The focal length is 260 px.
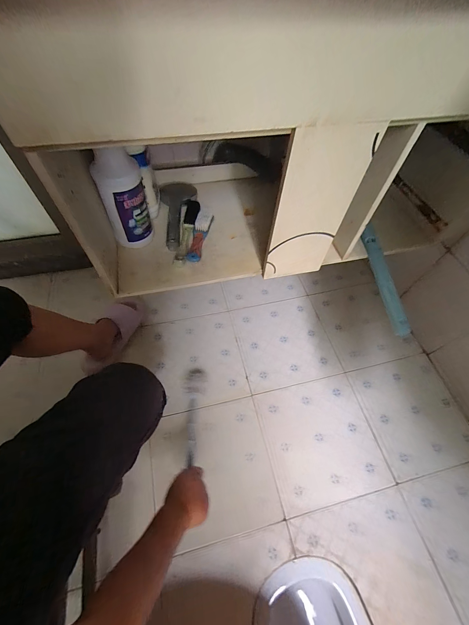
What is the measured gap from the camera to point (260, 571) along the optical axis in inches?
22.03

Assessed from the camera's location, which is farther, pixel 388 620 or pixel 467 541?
pixel 467 541

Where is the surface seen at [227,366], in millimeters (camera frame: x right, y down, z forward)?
(-22, 170, 804)

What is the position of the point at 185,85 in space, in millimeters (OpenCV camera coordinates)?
(-59, -272, 313)

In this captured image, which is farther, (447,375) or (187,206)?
(447,375)

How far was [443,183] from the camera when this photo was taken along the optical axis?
22.20 inches

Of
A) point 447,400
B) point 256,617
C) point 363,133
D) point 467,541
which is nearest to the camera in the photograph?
point 363,133

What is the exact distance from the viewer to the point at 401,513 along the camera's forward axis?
628 millimetres

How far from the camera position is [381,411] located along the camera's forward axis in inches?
29.52

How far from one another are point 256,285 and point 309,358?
330 millimetres

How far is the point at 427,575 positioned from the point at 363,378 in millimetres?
443

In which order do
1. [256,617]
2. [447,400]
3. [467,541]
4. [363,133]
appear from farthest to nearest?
[447,400], [467,541], [256,617], [363,133]

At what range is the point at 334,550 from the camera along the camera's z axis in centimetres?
58.5

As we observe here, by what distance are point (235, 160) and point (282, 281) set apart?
1.440 ft

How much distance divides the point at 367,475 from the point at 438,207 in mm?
675

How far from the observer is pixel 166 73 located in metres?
0.291

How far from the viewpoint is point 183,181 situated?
0.720 metres

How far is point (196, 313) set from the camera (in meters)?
0.898

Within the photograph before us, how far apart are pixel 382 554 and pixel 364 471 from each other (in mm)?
162

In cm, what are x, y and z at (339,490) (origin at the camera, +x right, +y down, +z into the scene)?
(26.2, 44.7, 64.5)

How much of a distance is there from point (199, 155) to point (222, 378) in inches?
24.43

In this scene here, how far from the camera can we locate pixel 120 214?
0.501 m

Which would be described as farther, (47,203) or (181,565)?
(47,203)
